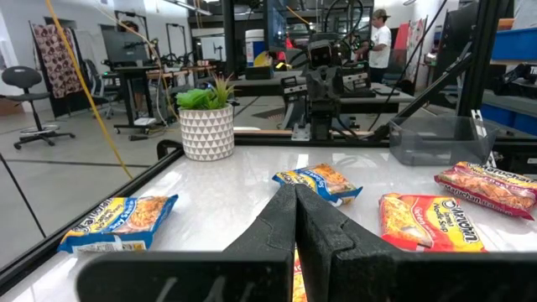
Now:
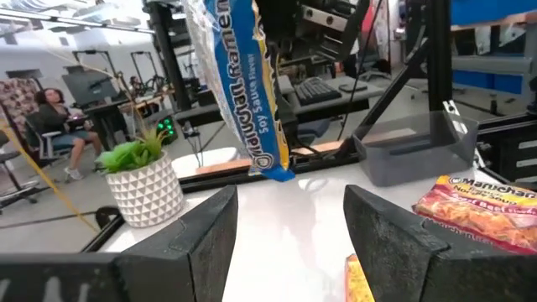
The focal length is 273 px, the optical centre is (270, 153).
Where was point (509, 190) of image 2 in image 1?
[514, 176]
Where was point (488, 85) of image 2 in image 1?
[508, 122]
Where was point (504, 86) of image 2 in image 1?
[524, 127]
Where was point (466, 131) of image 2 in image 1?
[485, 134]
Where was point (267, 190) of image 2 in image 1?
[306, 155]
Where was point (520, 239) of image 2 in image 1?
[516, 203]
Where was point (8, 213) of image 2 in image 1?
[25, 150]
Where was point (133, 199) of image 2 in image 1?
[200, 134]
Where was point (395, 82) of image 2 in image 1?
[434, 85]
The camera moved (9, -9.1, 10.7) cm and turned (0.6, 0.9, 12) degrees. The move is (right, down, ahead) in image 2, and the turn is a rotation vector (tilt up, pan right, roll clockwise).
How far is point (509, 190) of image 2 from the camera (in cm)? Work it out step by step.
Match in image 1: (514, 176)
Lens distortion: small
Without the rotation = (514, 176) rotated by (-0.6, -0.9, -12) degrees = (506, 128)
Disparity in y = 128 - 190 = -62 px
Pixels from centre = 128 - 153 = -25 px
Depth = (focal length · move down - pixels from centre · move ahead) / disparity = (273 · (-9.1) - (-25) · 10.7) / (-62) = (-2484.3 - (-267.5)) / (-62) = -2216.8 / (-62) = 35.8 cm
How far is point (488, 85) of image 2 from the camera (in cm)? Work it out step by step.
Match in image 1: (508, 122)
Lens distortion: small
Without the rotation = (508, 122) rotated by (-0.6, -0.9, -12) degrees = (489, 78)
Disparity in y = 78 - 85 = -7 px, too small to triangulate
Depth by eye ≈ 239.7 cm
